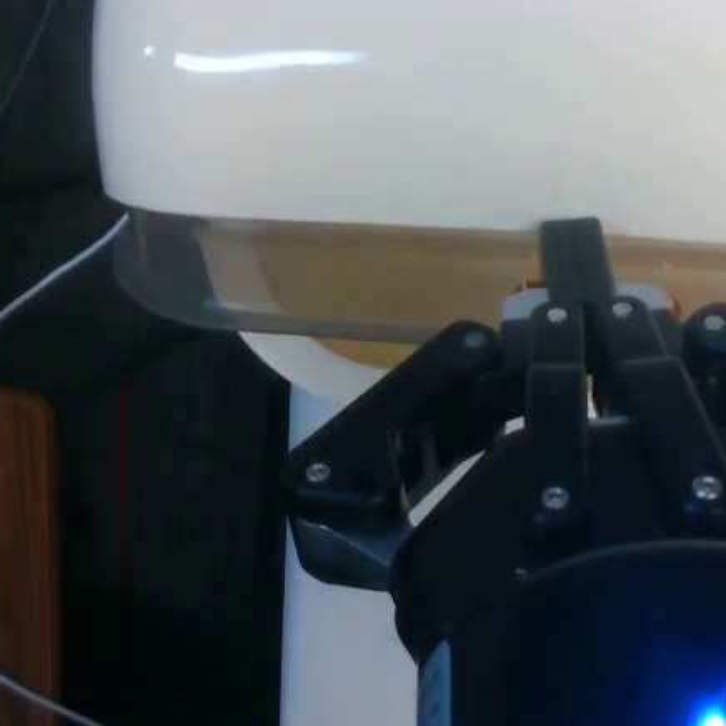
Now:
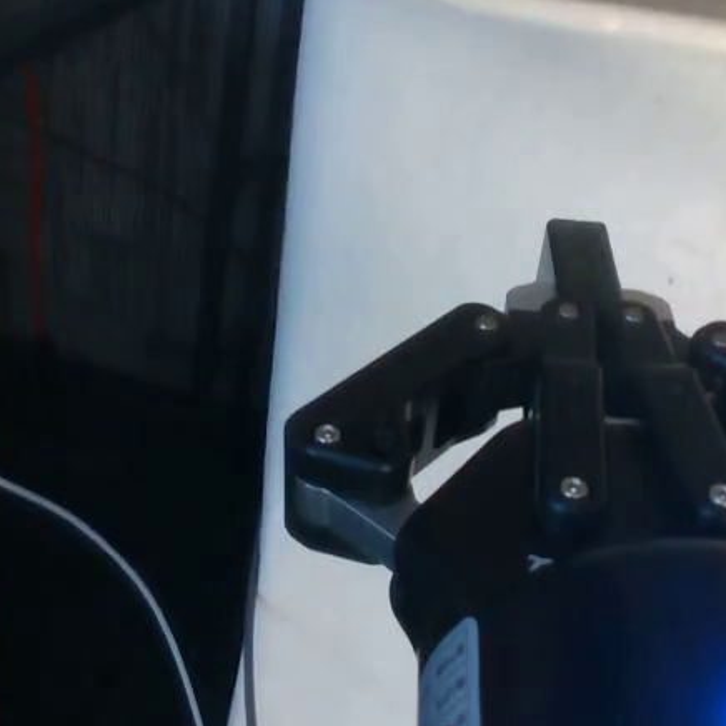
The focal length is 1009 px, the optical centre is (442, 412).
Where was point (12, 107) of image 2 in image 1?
[104, 394]
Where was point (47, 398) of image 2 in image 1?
[128, 643]
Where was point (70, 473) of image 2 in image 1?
[147, 713]
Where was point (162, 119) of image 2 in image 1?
[227, 395]
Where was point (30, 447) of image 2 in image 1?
[112, 689]
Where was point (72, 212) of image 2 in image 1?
[152, 476]
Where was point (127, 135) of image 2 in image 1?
[198, 411]
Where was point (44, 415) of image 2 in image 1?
[125, 659]
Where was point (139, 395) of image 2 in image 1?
[208, 635]
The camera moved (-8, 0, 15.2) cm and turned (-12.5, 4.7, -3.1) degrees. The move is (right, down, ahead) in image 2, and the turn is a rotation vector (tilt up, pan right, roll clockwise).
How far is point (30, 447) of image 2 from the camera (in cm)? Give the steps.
Match in image 1: (112, 689)
Lens distortion: small
Corrected for the turn = (112, 689) rotated by (12.5, -4.7, 3.1) degrees = (22, 447)
Disparity in x = 22 − 30 = -8 px, too small to triangulate
Depth ≈ 164.8 cm
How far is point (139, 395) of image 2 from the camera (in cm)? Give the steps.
Match in image 1: (208, 635)
Lens distortion: small
Corrected for the turn = (208, 635) rotated by (12.5, -4.7, 3.1) degrees = (119, 399)
Disparity in x = 119 − 139 = -20 px
Pixels from centre = 119 − 442 = -323 px
Depth = (focal length × move right − pixels from centre × move ahead) ÷ disparity = (1009 × (-8) − (-323) × 15.2) ÷ (-20) = (-8072 − (-4909.6)) ÷ (-20) = -3162.4 ÷ (-20) = 158.1 cm
